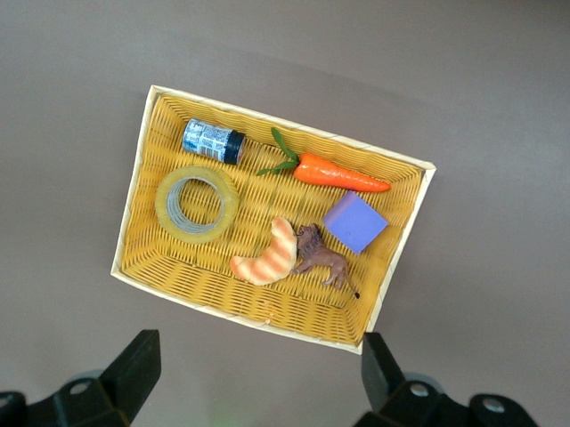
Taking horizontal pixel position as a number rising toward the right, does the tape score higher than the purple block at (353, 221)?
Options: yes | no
no
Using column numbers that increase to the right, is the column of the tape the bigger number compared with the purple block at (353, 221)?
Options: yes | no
no
